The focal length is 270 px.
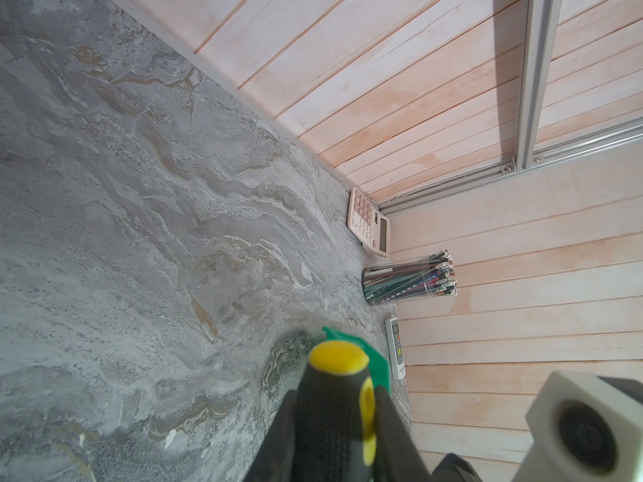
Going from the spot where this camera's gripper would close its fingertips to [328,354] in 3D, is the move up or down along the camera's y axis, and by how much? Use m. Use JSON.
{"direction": "up", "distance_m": 0.020}

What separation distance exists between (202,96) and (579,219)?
2.624ft

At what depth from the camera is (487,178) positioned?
27.87 inches

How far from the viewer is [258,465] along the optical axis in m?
0.06

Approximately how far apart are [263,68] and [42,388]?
40.6cm

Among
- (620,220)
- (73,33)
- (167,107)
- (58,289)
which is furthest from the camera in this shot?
(620,220)

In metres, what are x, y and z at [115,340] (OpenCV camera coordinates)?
(-0.159, 0.073, 0.216)

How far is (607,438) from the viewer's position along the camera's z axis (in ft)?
0.28

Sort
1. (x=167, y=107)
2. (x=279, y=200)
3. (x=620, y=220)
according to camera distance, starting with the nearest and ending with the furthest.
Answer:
(x=167, y=107), (x=279, y=200), (x=620, y=220)

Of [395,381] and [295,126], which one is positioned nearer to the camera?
[295,126]

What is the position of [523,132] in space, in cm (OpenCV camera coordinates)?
(40.0, -20.0, 51.9)

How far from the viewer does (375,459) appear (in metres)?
0.06

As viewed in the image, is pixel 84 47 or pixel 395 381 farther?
pixel 395 381

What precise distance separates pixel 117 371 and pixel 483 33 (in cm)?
57.0

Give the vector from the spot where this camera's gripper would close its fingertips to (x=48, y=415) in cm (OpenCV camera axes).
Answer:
(-17.8, 5.2, 8.6)

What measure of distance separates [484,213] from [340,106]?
0.50 m

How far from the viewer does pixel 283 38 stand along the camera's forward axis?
0.37 m

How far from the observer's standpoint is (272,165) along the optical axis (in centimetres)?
42.3

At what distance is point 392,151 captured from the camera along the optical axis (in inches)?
24.40

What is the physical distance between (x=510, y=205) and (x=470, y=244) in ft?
0.44

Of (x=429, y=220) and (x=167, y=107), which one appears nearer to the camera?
(x=167, y=107)

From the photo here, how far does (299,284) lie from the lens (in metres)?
0.42

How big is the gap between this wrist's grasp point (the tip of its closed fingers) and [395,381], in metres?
0.63

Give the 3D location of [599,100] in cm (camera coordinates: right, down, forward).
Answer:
(55.0, -25.9, 51.2)

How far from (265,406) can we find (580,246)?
740 millimetres

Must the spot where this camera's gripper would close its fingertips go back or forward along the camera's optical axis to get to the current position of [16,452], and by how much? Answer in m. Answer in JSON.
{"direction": "forward", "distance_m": 0.073}

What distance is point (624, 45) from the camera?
1.357ft
